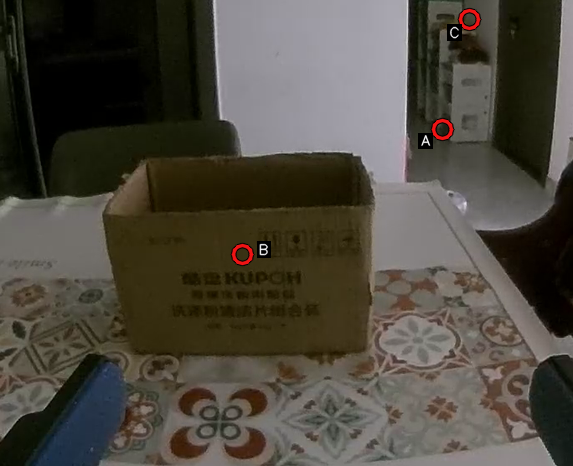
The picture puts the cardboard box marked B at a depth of 42.7 centimeters.
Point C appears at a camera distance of 366.5 centimeters.
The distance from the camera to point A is 371.4 centimeters.
